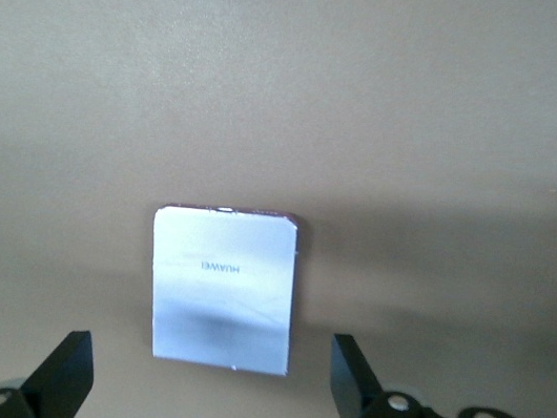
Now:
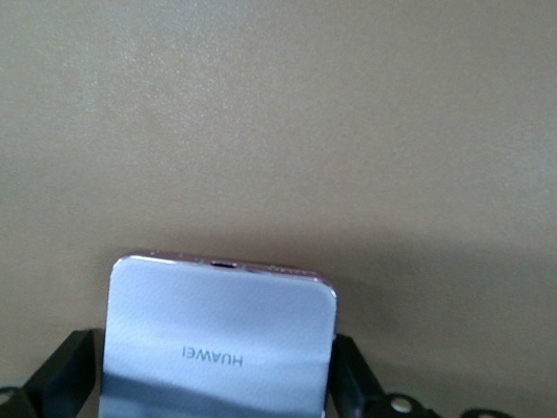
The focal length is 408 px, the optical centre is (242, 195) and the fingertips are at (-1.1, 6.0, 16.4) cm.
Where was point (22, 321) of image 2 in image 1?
[99, 253]
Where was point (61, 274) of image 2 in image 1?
[121, 222]
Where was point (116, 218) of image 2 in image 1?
[154, 183]
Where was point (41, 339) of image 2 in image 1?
[112, 264]
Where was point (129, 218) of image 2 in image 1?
[163, 183]
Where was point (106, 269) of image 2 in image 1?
[151, 216]
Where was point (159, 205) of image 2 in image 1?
[183, 173]
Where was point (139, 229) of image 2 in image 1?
[170, 190]
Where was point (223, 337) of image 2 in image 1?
[226, 255]
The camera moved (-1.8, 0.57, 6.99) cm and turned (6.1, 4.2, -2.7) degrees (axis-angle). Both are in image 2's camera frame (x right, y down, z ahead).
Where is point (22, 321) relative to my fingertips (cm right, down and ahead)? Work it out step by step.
Same point in image 1: (99, 253)
Lens distortion: small
Corrected for the turn = (99, 253) rotated by (-6.1, -4.2, 2.7) degrees = (57, 293)
Disparity in x = 57 - 22 = 35 px
Pixels from centre = 57 - 242 = -185 px
Depth = (focal length * move right - pixels from centre * move ahead) / disparity = (408 * (-1.8) - (-185) * 6.99) / 35 = (-734.4 - (-1293.15)) / 35 = 558.75 / 35 = 16.0 cm
Right of the camera ≈ -8.8 cm
Down from the camera ≈ 5.0 cm
Offset = (right, down, depth) - fingertips = (-8.8, 5.0, 16.0) - (-1.1, 6.0, 16.4) = (-7.7, -1.0, -0.4) cm
Between the fingers? no
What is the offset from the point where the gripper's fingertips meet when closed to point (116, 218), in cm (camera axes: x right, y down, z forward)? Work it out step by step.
Same point in image 1: (154, 183)
Lens distortion: small
Corrected for the turn = (154, 183) rotated by (-6.1, -4.2, 2.7) degrees = (122, 222)
Disparity in x = 122 - 116 = 6 px, too small to triangulate
Depth ≈ 14.6 cm
Right of the camera = (x - centre x) * depth / focal length = (116 - 242) * 14.6 / 408 = -4.5 cm
Down from the camera = (y - centre y) * depth / focal length = (218 - 195) * 14.6 / 408 = 0.8 cm
Offset = (right, down, depth) - fingertips = (-4.5, 0.8, 14.6) - (-1.1, 6.0, 16.4) = (-3.4, -5.2, -1.8) cm
Between the fingers? no
